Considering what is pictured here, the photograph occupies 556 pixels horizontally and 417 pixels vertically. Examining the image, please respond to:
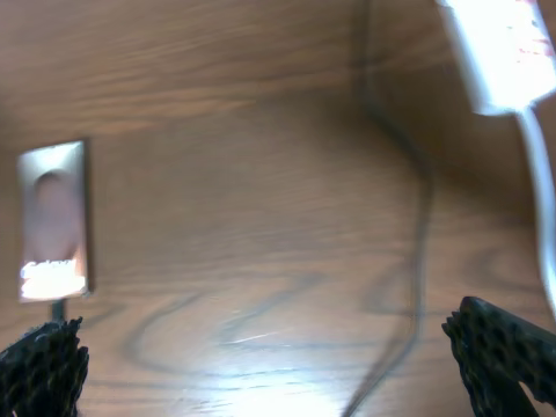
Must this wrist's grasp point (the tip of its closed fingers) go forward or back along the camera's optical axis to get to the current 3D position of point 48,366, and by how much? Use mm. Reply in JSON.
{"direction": "back", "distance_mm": 17}

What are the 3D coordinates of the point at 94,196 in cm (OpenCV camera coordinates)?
(-19.4, -1.3, 38.3)

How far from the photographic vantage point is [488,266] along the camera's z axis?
341 millimetres

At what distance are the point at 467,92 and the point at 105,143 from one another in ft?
1.206

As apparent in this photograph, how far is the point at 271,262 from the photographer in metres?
0.358

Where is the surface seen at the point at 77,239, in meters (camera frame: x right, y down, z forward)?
(-0.205, 0.031, 0.369)

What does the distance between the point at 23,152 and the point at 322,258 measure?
346 mm

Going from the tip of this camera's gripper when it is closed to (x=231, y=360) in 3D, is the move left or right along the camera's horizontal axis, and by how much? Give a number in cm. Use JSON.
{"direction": "left", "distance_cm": 3.7}

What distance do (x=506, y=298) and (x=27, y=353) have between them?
0.364 m

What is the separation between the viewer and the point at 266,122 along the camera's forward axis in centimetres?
38.0

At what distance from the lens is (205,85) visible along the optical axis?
39.3 centimetres

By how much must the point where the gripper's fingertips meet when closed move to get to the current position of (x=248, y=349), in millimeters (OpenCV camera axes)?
(-21, 96, 252)

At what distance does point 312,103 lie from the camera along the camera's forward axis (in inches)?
14.94

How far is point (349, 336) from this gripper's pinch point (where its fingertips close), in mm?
269

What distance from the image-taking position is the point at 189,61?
0.399m

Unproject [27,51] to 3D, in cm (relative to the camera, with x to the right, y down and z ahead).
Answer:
(-29.7, -18.6, 42.0)

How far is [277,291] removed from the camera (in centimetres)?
35.3

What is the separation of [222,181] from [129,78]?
0.531 ft

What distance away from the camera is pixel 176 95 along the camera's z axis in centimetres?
39.4

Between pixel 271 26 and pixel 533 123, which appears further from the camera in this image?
pixel 271 26

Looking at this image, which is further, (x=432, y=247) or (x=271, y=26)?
(x=271, y=26)

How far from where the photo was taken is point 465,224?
1.143 feet

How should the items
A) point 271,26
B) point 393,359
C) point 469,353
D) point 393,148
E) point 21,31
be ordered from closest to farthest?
point 469,353
point 393,359
point 393,148
point 271,26
point 21,31

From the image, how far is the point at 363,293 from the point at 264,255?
9.6 cm

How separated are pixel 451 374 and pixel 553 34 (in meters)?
0.329

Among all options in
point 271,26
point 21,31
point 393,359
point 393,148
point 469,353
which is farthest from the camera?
point 21,31
